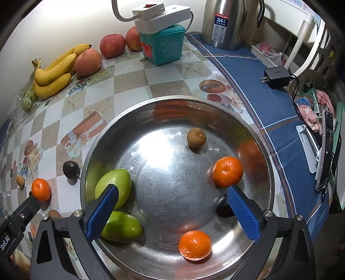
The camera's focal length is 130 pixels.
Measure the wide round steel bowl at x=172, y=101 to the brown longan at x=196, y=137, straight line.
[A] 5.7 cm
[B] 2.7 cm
[A] 5.7 cm
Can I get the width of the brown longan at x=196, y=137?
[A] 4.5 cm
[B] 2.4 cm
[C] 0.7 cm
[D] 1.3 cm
[B] 2.4 cm
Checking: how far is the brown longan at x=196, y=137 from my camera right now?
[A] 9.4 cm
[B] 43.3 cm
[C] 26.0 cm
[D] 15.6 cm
[D] 15.6 cm
